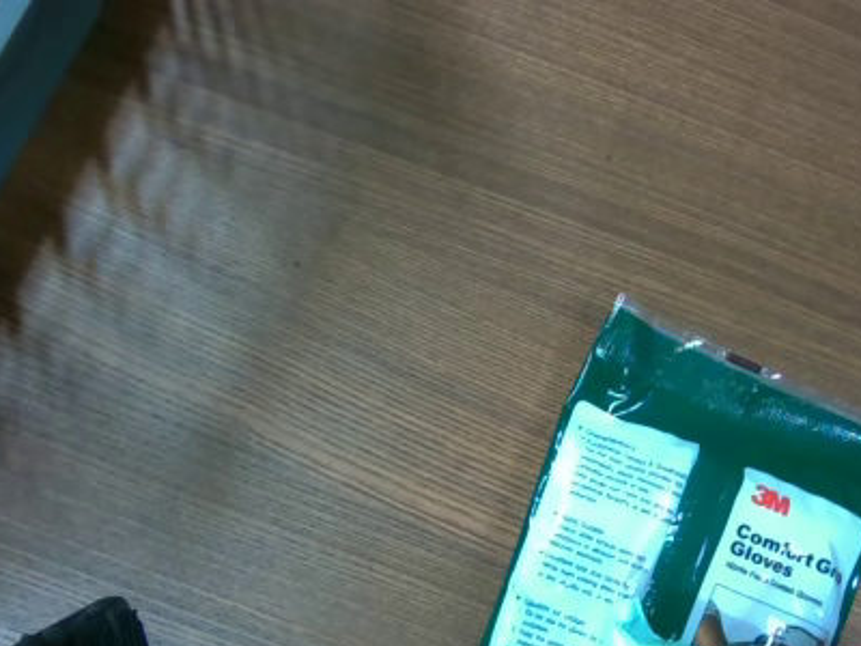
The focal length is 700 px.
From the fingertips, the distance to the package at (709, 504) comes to 19.0 cm.
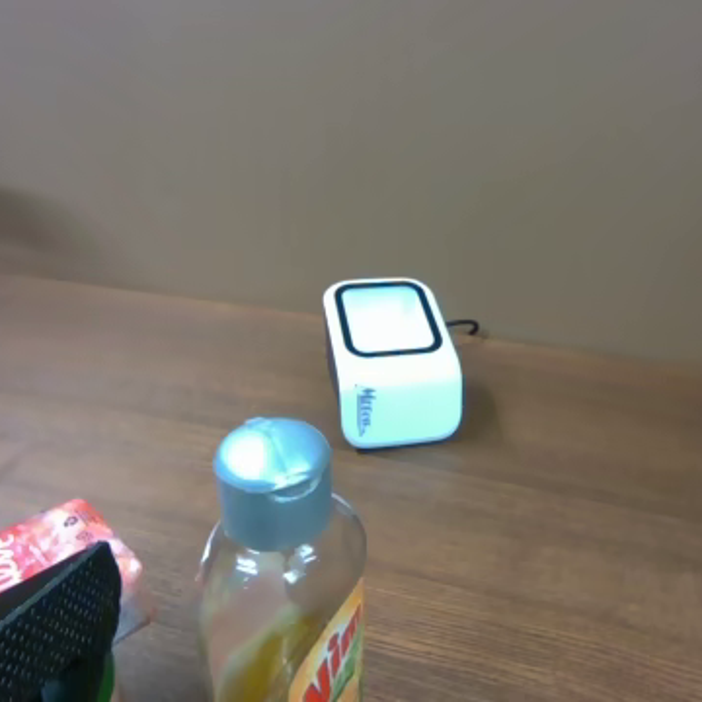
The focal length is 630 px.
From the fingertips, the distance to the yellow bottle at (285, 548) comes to 8.7 cm.
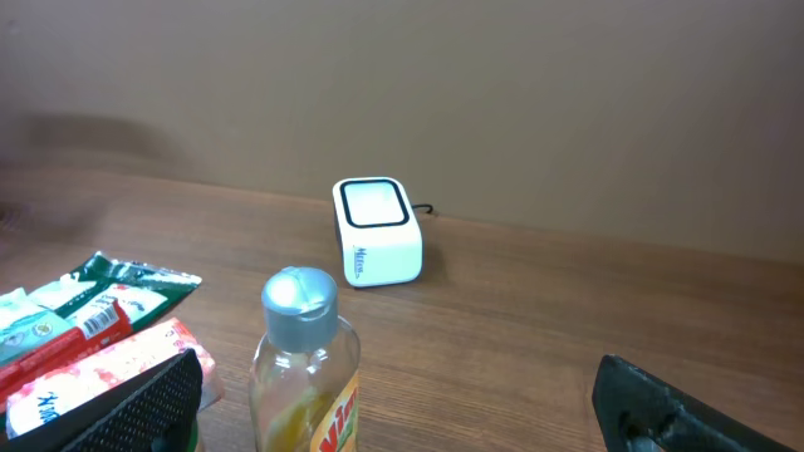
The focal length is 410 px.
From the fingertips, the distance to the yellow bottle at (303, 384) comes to 9.5 cm.
